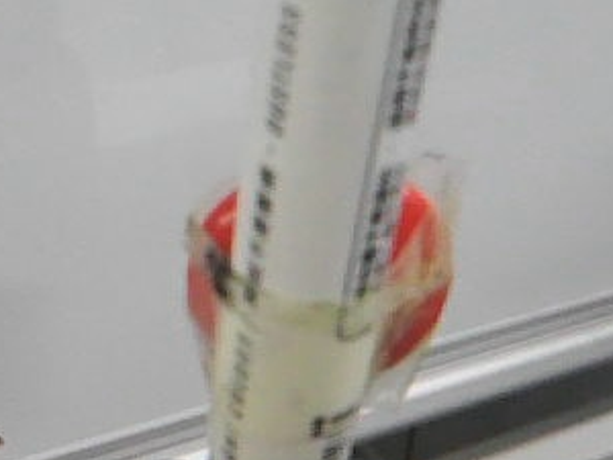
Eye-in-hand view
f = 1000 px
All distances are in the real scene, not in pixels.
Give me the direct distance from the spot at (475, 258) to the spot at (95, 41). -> 11 centimetres
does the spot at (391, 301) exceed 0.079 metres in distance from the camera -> yes
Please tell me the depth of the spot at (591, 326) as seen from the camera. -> 28 centimetres
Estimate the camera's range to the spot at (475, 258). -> 24 centimetres
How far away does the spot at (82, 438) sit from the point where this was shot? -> 20 centimetres
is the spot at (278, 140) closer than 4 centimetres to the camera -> no
